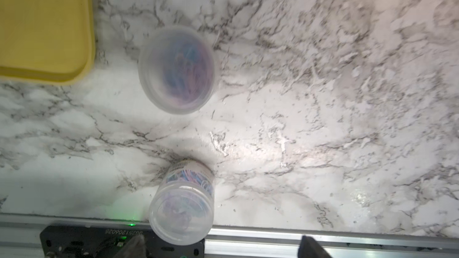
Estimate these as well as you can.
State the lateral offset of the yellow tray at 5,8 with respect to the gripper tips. Left: 18.2 centimeters.
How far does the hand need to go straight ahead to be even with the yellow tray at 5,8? 14.0 centimeters.
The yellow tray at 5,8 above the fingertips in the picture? Yes.
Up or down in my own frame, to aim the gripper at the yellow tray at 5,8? Up.
